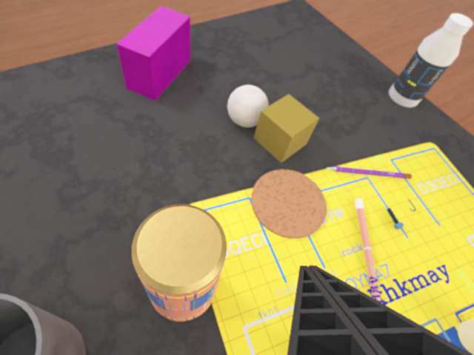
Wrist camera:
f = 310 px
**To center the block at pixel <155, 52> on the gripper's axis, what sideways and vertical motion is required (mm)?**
left: 139 / up: 185

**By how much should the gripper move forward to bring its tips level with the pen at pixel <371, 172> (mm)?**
263

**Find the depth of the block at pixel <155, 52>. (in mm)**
399

